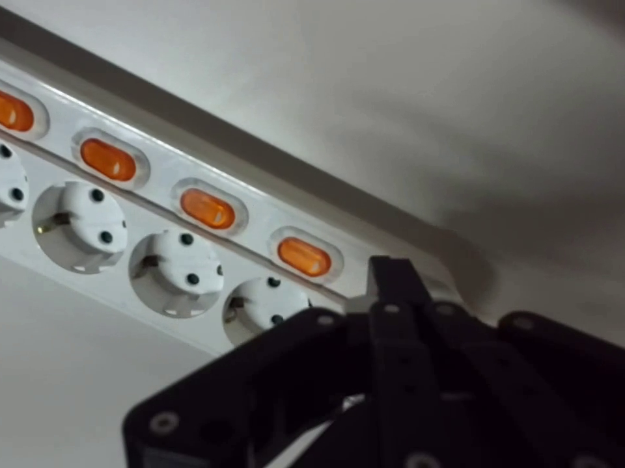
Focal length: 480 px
What's the z-distance of the round sockets at (79, 228) from the camera?
Around 208 mm.
Which is closer to the camera if you compare the unlit neighbour at (304, 257) and the spot at (530, 383)?
The spot at (530, 383).
Camera-to-spot at (268, 249) range?
Around 191 mm.
Taking 300 mm as the threshold, is the spot at (55, 56) beyond it from the camera?
Nope.
How far from the unlit neighbour at (304, 257) is the spot at (222, 44)?
Around 96 mm.
How far from the camera would you say the spot at (106, 244) is?
Around 210 mm.
For the log: distance between the spot at (440, 186) and the round sockets at (79, 228)?
Around 160 mm.
Camera distance of the spot at (222, 44)?
Around 200 mm.
